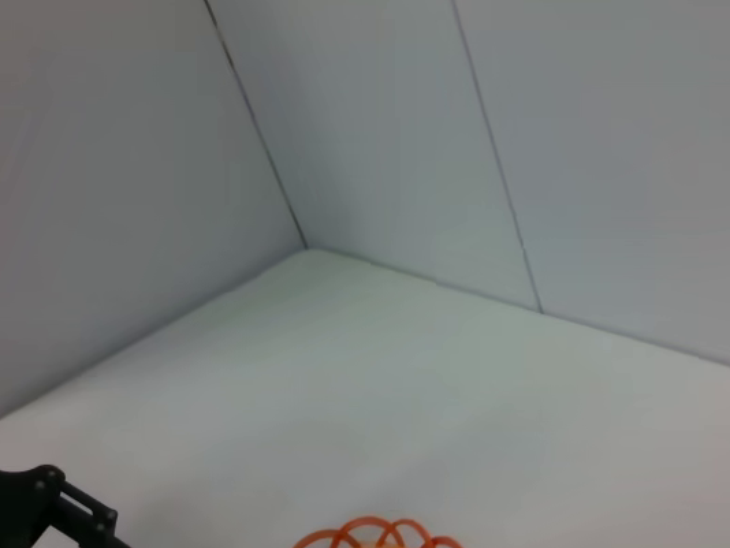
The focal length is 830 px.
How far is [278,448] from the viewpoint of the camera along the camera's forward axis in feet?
2.057

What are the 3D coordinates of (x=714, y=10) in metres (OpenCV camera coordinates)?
(0.179, -0.135, 0.430)

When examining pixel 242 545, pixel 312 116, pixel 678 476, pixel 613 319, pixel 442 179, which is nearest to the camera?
pixel 678 476

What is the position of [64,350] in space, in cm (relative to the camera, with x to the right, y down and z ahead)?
(-31.9, 8.1, 88.3)

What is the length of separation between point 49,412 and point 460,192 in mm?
457

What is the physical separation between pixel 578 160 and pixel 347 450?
0.259m

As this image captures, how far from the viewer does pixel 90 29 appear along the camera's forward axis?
33.08 inches

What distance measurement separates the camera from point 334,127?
31.81 inches

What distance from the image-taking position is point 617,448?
20.03 inches

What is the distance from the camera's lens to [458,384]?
24.58 inches

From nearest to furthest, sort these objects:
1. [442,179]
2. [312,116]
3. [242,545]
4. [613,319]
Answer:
[242,545]
[613,319]
[442,179]
[312,116]

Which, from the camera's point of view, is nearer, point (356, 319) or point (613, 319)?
point (613, 319)

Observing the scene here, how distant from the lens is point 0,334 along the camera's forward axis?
0.847 meters

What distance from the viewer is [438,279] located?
2.584 ft

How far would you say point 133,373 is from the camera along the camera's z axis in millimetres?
832

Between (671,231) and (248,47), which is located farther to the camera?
(248,47)

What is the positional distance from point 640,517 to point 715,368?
0.138 metres

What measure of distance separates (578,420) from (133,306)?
1.782 ft

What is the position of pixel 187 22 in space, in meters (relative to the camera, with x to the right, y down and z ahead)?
(-0.190, -0.270, 0.890)

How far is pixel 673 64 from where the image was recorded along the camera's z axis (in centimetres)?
46.6

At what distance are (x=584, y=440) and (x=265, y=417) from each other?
10.42 inches

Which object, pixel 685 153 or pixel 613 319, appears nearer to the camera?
pixel 685 153

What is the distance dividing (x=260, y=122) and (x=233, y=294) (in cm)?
19.8
